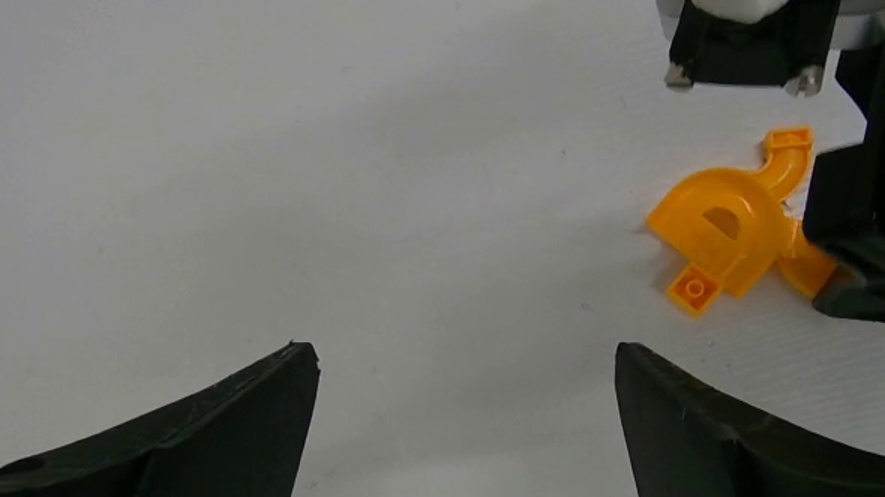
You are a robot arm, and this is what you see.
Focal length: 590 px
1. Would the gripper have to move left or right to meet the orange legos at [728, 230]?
right
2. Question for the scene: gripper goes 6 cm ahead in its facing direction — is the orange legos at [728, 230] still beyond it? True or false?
true
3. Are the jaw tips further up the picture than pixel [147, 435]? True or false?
true
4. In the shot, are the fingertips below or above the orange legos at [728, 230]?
below
